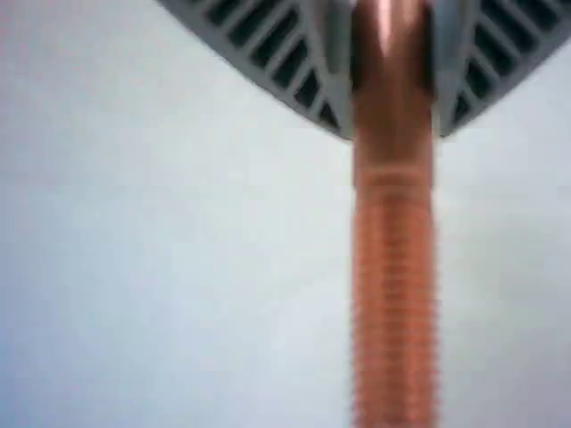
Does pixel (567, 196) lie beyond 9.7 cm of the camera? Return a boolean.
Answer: true
